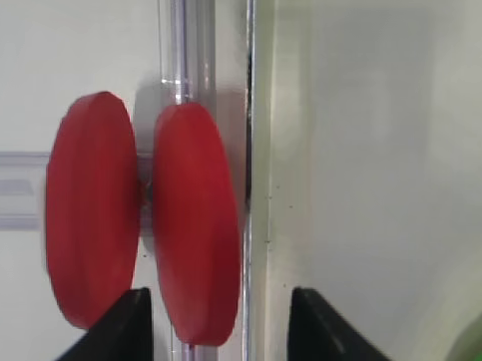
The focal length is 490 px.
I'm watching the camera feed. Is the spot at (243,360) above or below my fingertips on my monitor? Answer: below
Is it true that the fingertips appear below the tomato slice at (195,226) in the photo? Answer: yes
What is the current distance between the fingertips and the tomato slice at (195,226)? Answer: about 1.1 inches
